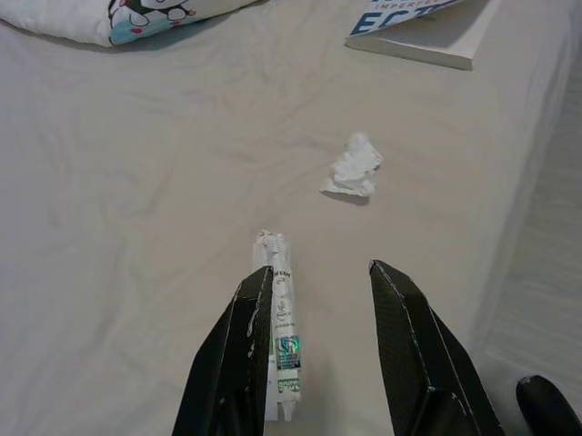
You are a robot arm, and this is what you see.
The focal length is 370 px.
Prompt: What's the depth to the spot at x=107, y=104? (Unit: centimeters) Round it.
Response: 48 cm.

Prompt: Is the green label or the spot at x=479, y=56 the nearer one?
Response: The green label.

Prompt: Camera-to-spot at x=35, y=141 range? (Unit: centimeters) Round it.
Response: 47 cm.

